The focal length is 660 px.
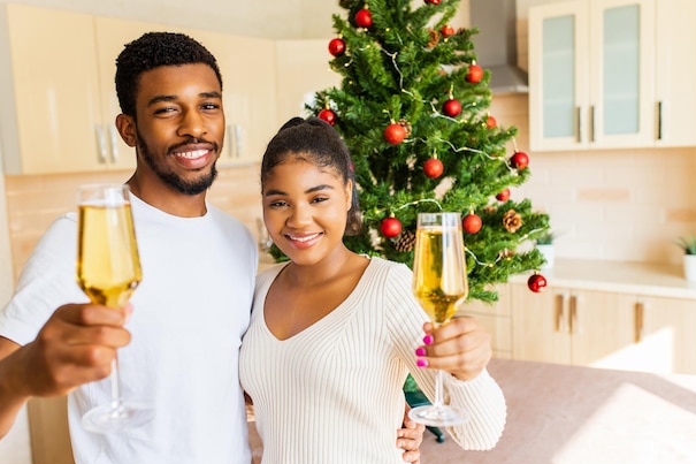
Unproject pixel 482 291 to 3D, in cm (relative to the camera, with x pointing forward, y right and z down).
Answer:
(182, 37, 17)

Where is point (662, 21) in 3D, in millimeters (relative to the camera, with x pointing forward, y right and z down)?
(3278, 1568, -1051)

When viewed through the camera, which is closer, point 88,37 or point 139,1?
point 88,37

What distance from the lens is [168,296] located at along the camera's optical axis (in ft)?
4.07

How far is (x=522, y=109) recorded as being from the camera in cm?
408

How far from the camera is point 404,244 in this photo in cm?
184

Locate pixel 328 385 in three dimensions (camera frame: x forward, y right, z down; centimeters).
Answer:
(118, -3, 27)

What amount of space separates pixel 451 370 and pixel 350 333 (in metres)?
0.27

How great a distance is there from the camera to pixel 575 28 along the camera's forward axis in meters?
3.52

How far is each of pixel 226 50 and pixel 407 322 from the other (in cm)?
303

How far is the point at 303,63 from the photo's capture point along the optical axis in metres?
4.21

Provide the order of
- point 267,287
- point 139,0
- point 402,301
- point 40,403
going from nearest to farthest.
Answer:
point 402,301 → point 267,287 → point 40,403 → point 139,0

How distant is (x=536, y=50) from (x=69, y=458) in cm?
321

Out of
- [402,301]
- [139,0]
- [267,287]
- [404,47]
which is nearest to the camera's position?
[402,301]

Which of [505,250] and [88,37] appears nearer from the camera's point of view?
[505,250]

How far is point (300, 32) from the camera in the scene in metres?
5.07

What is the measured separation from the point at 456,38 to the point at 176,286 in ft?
3.53

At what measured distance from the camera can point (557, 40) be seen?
360 cm

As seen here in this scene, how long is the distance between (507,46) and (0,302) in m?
3.06

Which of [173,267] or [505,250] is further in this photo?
[505,250]

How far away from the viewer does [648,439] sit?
1595mm

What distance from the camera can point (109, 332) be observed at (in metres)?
0.75

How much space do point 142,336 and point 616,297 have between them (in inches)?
111
